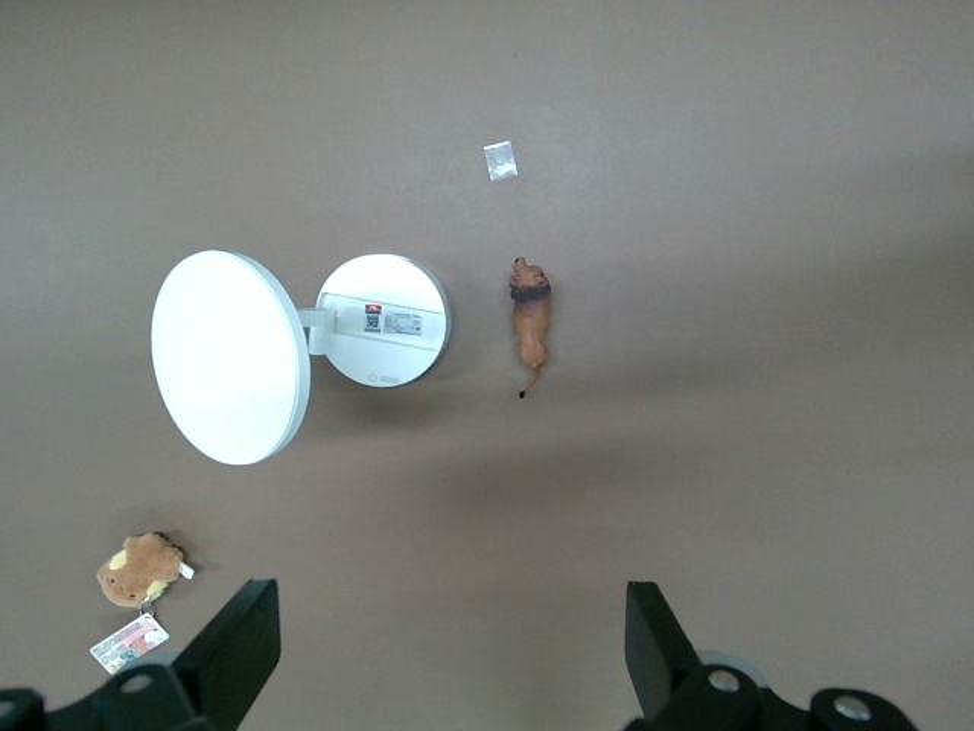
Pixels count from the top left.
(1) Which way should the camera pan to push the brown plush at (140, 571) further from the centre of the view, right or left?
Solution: right
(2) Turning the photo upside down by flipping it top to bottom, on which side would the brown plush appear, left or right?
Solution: left
